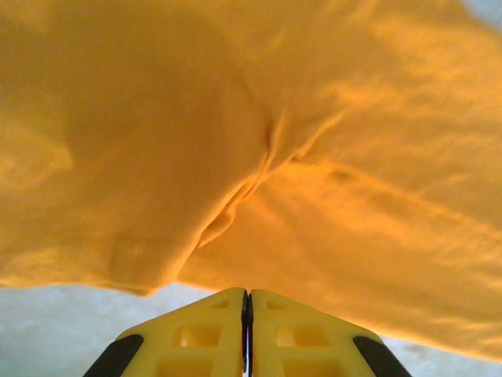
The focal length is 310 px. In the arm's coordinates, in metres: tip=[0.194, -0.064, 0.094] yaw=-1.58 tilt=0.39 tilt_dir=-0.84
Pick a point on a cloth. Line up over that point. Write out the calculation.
Cloth: pixel (300, 149)
Spot straight below the gripper: (208, 231)
Gap right in the picture: about 0.049 m
Gap up in the picture: about 0.042 m
Picture right, in the arm's axes = (cos(yaw), sin(yaw)) = (cos(-1.58), sin(-1.58)) = (-0.009, -1.000)
Picture up, in the arm's axes = (-sin(yaw), cos(yaw)) = (1.000, -0.009)
Move = gap right * picture right + gap up * picture up = 0.049 * (-0.009, -1.000) + 0.042 * (1.000, -0.009) = (0.042, -0.049) m
Target = tip + move = (0.194, -0.064) + (0.042, -0.049) = (0.236, -0.113) m
Distance to move = sqrt(0.042^2 + (-0.049)^2) = 0.065 m
Already lined up (within 0.02 m)? 0.065 >= 0.02, so no
